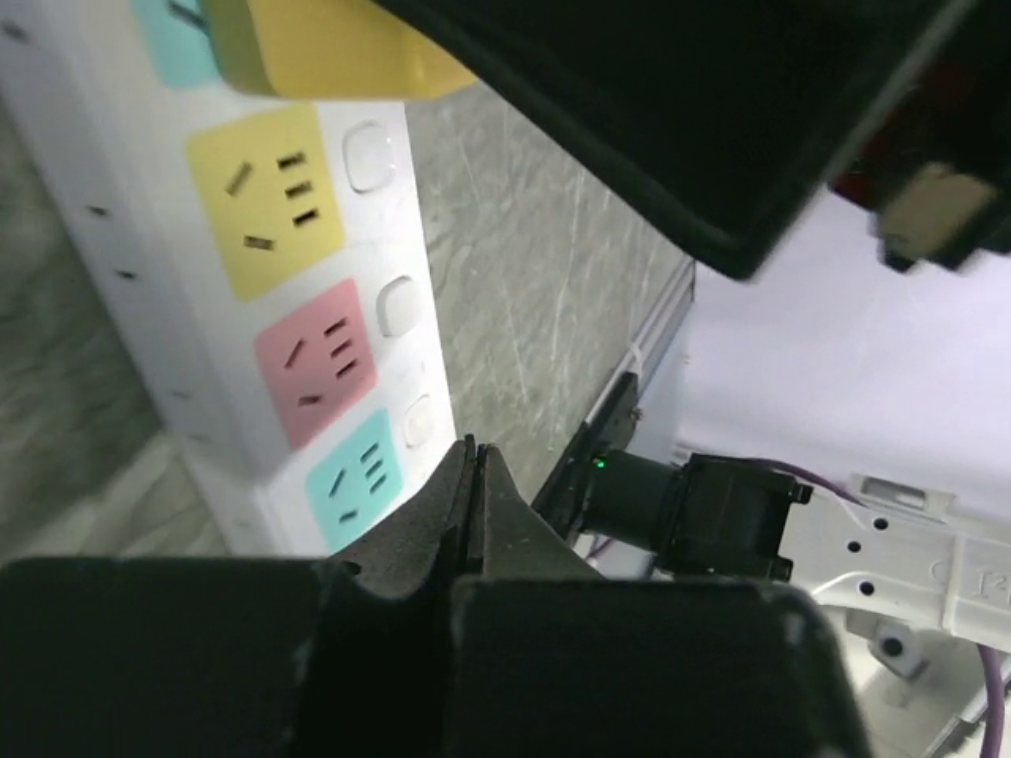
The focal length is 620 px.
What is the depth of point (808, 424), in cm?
69.5
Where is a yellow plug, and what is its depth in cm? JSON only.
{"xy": [293, 48], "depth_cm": 10.2}
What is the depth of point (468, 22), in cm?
7.5
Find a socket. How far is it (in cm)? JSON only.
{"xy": [261, 174], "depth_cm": 12.6}
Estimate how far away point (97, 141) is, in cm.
10.8
